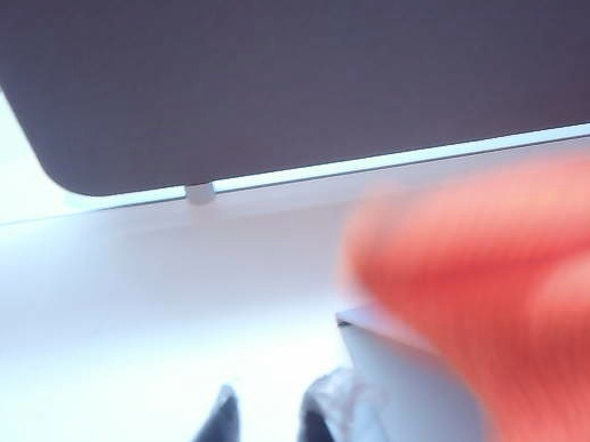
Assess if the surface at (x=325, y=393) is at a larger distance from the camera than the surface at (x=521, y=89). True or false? false
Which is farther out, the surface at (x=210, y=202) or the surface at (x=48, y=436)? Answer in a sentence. Between the surface at (x=210, y=202) and the surface at (x=48, y=436), the one lying at greater depth is the surface at (x=210, y=202).
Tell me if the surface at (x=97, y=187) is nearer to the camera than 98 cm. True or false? true
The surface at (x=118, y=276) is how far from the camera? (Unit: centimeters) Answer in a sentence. The photo places the surface at (x=118, y=276) at a depth of 37.4 cm.
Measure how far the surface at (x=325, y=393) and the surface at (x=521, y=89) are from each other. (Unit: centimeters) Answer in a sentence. The distance from the surface at (x=325, y=393) to the surface at (x=521, y=89) is 27.6 cm.
